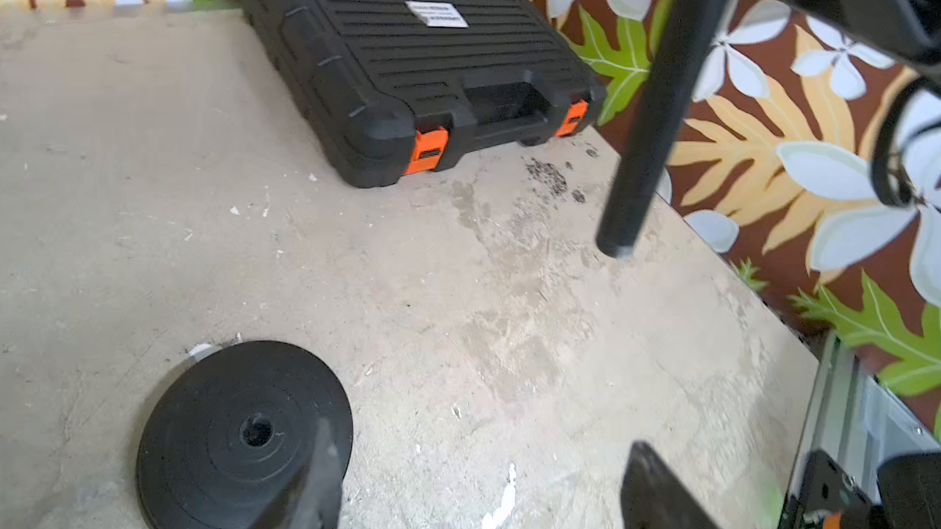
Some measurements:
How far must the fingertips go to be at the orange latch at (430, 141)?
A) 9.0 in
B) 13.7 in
B
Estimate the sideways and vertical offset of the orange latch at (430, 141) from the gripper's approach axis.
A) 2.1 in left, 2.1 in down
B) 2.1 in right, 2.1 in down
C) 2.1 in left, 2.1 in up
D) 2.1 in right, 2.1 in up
A
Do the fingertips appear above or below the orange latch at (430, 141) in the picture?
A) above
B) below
B
